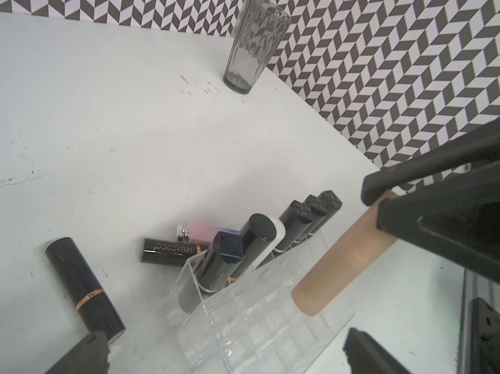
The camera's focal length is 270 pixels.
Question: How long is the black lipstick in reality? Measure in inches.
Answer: About 3.3 inches

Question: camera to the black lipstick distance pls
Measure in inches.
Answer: About 7.7 inches

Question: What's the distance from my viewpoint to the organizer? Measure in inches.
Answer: About 9.2 inches

